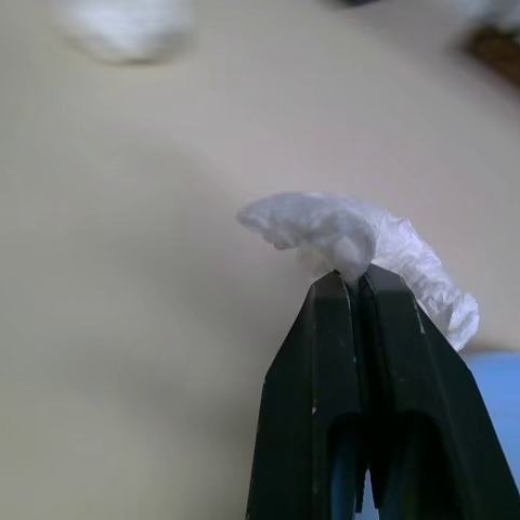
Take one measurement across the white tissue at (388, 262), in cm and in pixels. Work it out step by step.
Actual size ≈ 6.0 cm
Endpoints: (263, 199), (477, 307)
Size in pixels = √((477 - 263)² + (307 - 199)²) = 240 px
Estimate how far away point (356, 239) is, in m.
0.094
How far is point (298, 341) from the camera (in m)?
0.069
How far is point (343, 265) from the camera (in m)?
0.090
